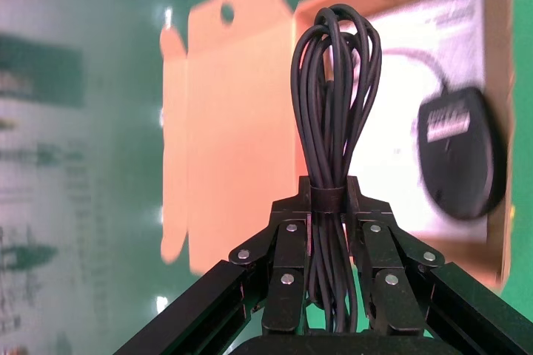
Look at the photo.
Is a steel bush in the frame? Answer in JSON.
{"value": false}
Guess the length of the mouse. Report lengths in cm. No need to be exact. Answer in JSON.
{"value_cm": 10}
